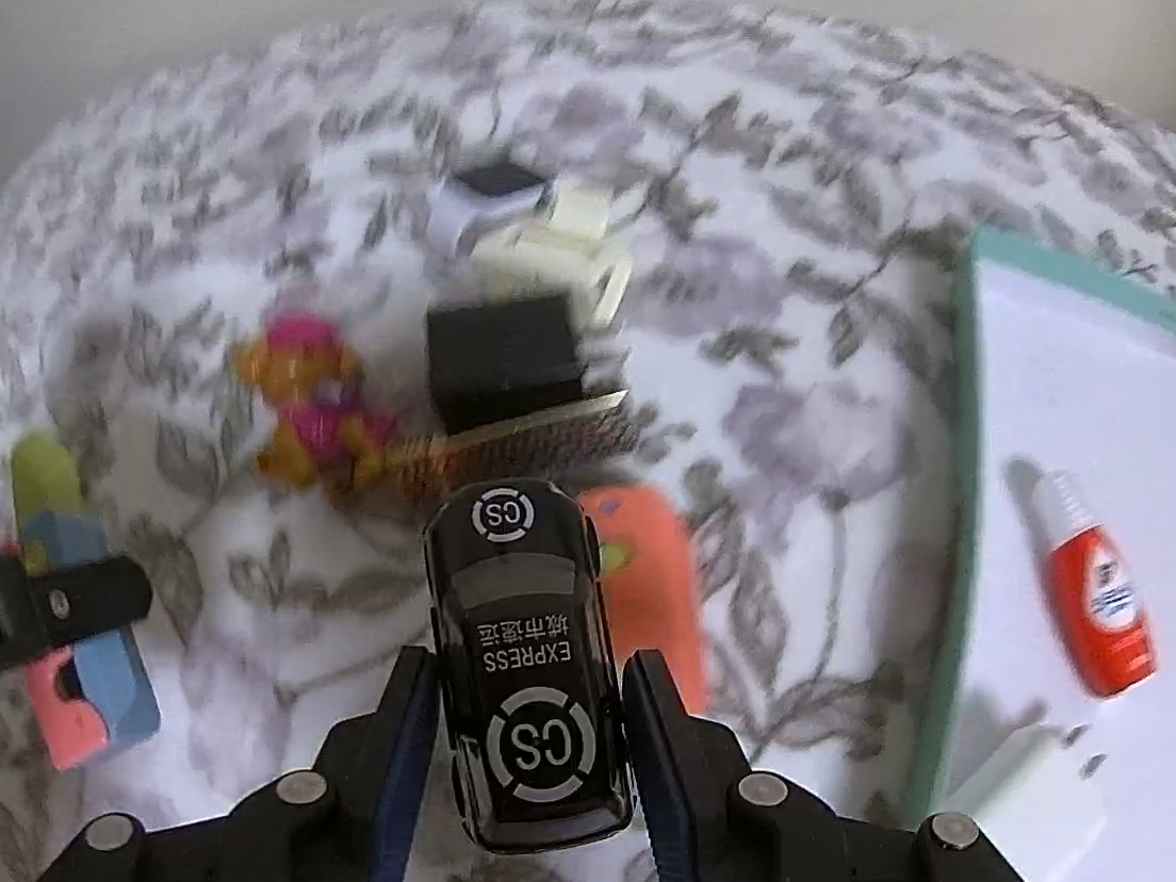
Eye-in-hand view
So that the arms' paths don't cross, which object should the right-hand arm in the image handle, the black toy car or the doll? Answer in JSON. -> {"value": "the black toy car"}
If this photo were mirrored horizontally, which would appear on the right, the doll or the black toy car? Answer in JSON. -> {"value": "the doll"}
If a lamp at the camera lit two equally pale objects, which would get more light, the cube at pixel (502, 356) or the black toy car? Answer in JSON. -> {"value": "the black toy car"}
If objects in the photo were listed from top to bottom, which of the black toy car or the cube at pixel (502, 356) would come earlier? Answer in JSON. -> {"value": "the cube"}
